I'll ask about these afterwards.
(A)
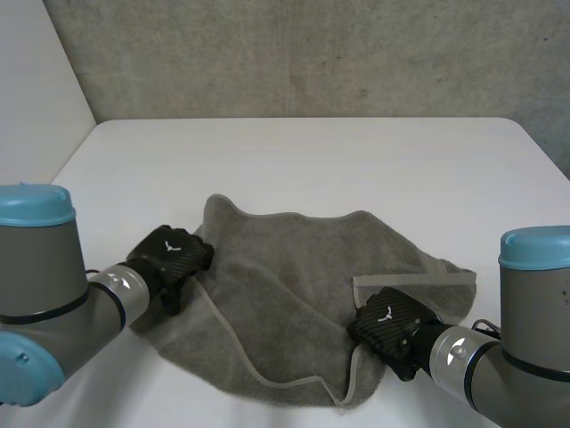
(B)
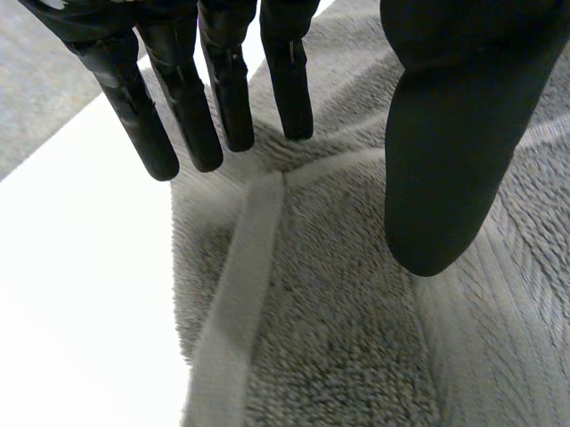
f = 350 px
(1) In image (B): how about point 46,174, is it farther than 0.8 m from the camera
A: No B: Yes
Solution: A
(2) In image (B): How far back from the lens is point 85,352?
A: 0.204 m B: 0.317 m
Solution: B
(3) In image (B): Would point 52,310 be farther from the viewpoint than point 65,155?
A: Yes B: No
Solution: B
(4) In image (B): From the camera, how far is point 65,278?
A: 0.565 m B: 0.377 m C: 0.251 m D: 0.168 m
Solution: B
